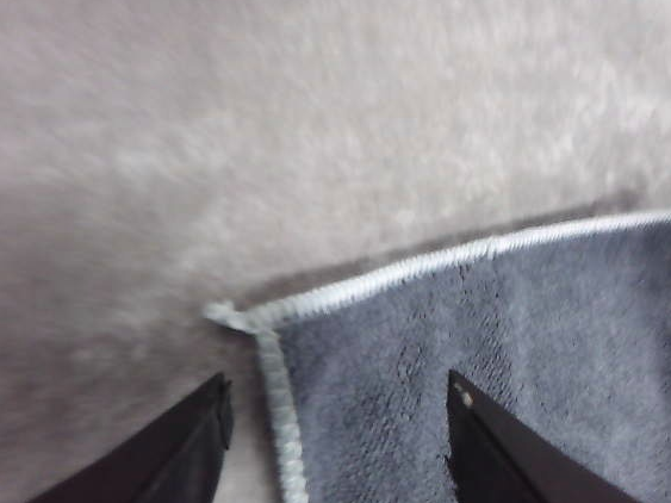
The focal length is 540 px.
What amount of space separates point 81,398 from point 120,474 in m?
0.04

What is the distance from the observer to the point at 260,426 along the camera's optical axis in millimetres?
137

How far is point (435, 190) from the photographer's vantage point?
0.19m

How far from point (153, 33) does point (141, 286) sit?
0.202ft

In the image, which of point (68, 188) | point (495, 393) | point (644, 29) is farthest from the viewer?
point (644, 29)

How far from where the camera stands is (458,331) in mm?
184

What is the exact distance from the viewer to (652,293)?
0.859ft

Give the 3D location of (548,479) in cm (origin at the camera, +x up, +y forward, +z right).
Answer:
(-3.4, 8.1, 3.2)

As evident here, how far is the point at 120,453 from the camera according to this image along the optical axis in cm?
8.7

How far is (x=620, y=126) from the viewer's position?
0.27 meters

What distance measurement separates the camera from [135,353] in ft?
0.40

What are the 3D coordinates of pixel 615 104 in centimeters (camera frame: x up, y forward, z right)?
(7.3, 27.1, 13.9)

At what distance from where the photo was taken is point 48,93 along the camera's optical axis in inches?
4.64

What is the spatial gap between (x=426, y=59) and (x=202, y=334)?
0.12 m

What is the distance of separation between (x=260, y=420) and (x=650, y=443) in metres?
0.21

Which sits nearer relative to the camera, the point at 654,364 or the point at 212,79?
the point at 212,79

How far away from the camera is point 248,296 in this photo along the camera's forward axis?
14.0 cm

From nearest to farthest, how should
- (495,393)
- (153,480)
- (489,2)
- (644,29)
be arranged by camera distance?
1. (153,480)
2. (495,393)
3. (489,2)
4. (644,29)

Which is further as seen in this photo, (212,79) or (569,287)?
(569,287)

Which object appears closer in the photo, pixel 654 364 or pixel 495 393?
pixel 495 393

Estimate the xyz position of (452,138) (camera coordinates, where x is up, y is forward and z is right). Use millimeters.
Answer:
(40, 194, 42)

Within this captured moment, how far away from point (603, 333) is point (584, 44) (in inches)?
5.33
